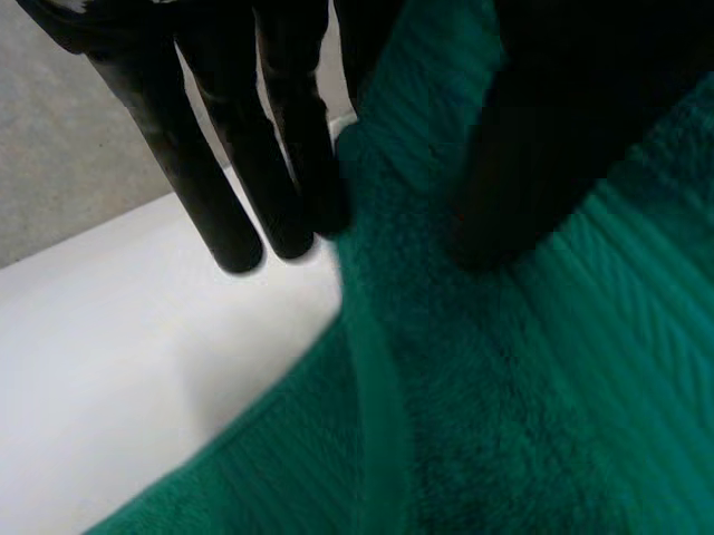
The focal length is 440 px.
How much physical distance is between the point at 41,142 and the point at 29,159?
0.03 meters

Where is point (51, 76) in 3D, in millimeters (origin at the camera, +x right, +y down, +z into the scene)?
(-348, -222, 494)

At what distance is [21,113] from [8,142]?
0.118 ft

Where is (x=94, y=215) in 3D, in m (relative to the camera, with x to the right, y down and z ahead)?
(-0.336, -0.071, 0.553)

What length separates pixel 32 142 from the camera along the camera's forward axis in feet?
1.64

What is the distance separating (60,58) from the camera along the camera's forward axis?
0.49m

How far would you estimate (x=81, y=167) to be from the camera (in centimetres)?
53.3

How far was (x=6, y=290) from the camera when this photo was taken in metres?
0.45

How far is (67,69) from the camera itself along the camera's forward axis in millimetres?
499

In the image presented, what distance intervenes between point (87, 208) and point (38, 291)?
0.16 m

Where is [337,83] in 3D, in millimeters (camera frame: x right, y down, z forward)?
(-32, -295, 682)

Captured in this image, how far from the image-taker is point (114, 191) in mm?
559

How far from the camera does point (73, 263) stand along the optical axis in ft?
1.50

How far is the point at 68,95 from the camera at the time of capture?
50.6 cm

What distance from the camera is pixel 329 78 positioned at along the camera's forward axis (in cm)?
67.2
